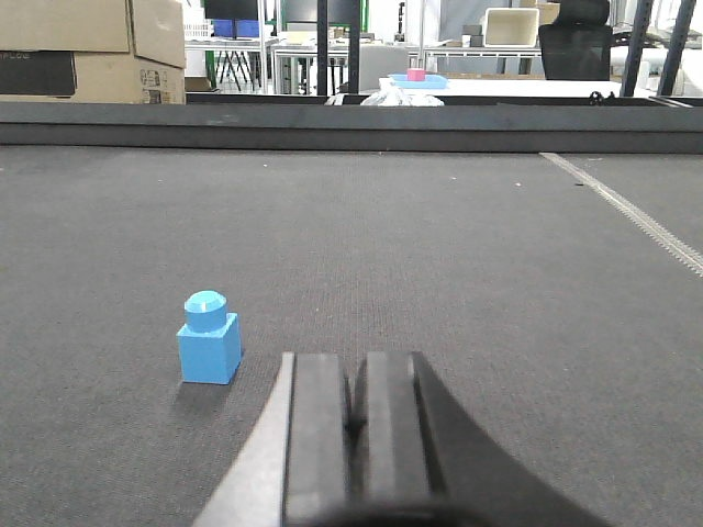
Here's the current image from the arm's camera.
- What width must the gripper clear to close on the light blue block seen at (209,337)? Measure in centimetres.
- approx. 4.3 cm
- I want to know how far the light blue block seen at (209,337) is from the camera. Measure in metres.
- approx. 0.366 m
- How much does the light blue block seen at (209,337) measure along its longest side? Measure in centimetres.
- approx. 6.2 cm
